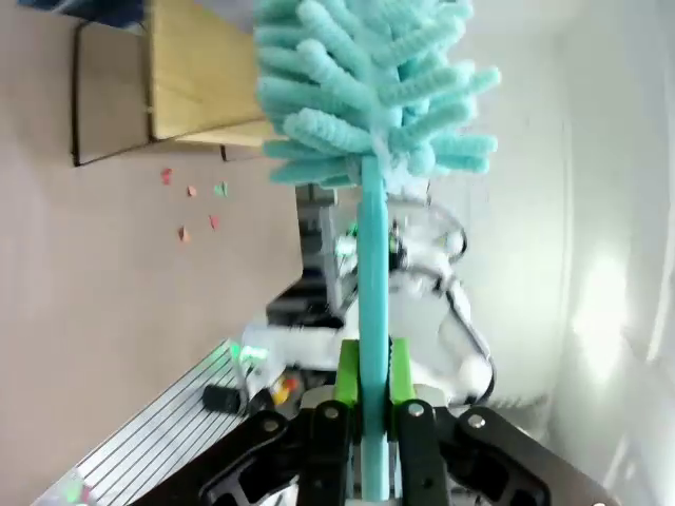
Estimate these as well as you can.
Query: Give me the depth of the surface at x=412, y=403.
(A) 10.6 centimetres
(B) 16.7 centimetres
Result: A
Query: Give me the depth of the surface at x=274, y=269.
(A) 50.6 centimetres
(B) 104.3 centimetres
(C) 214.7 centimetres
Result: B
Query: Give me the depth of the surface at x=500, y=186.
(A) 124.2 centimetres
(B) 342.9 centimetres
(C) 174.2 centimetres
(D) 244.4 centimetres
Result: B
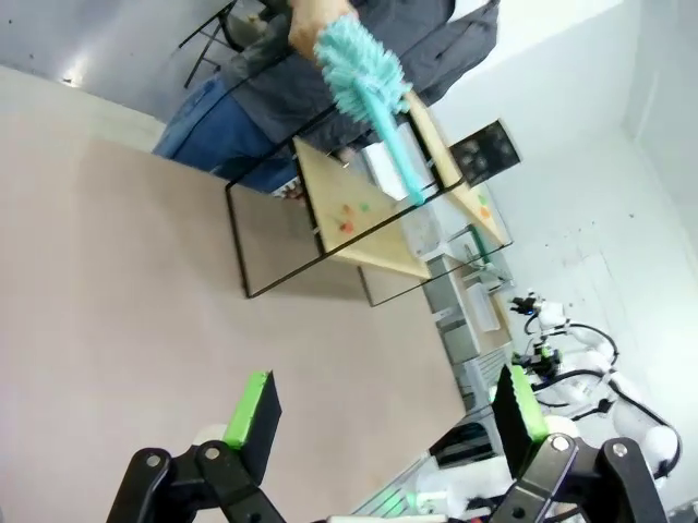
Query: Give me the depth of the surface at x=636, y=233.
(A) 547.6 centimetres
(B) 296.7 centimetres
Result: B
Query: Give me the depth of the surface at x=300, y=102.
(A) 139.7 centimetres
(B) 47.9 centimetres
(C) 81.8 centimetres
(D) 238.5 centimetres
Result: C
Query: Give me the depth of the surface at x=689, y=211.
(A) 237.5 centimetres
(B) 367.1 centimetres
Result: A
